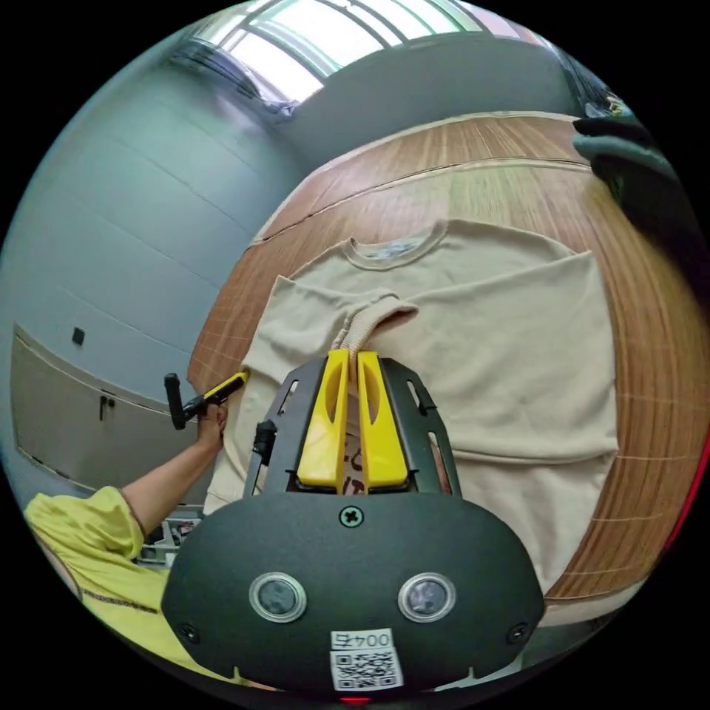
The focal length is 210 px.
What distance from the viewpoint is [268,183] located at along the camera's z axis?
149.6 cm

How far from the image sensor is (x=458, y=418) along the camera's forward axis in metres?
0.23

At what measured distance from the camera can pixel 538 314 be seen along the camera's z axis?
0.686 feet

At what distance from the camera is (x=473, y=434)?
21.4cm

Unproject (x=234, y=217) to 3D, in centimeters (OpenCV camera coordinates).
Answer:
(-111.4, -131.8, 141.7)

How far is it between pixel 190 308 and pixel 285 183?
5.106 ft

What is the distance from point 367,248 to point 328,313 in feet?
0.60

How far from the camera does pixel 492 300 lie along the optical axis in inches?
9.95

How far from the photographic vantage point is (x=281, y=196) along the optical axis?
1.63 metres

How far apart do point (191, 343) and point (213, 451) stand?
152.8 centimetres

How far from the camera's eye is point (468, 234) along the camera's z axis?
30.6 centimetres

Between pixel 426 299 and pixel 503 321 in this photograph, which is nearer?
pixel 503 321

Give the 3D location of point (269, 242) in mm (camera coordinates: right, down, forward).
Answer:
(-430, -590, 877)

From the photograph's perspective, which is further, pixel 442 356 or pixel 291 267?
pixel 291 267

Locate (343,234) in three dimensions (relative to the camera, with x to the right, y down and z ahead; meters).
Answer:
(-0.038, -0.369, 0.532)

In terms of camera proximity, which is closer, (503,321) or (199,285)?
(503,321)

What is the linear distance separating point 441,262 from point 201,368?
1.00m

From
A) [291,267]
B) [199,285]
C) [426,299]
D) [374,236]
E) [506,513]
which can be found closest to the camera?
[506,513]

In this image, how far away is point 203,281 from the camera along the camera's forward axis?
1421 millimetres

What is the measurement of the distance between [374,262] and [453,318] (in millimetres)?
223

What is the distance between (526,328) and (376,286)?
0.27m

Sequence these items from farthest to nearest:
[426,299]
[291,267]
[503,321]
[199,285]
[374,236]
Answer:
[199,285] → [291,267] → [374,236] → [426,299] → [503,321]

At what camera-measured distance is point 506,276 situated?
0.25 metres
